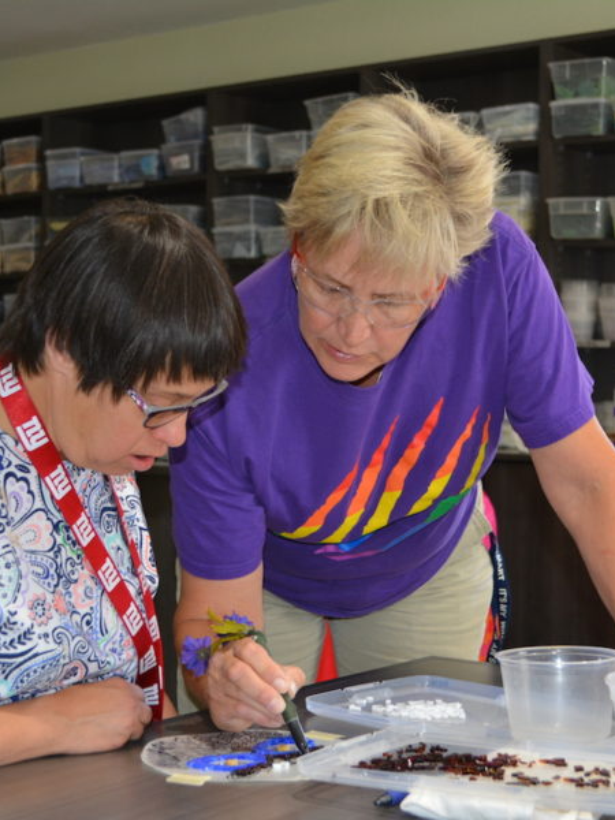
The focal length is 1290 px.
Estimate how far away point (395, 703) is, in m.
1.608
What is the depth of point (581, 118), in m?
4.527
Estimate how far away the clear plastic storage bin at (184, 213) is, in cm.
568.0
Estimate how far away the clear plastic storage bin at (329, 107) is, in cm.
522.3
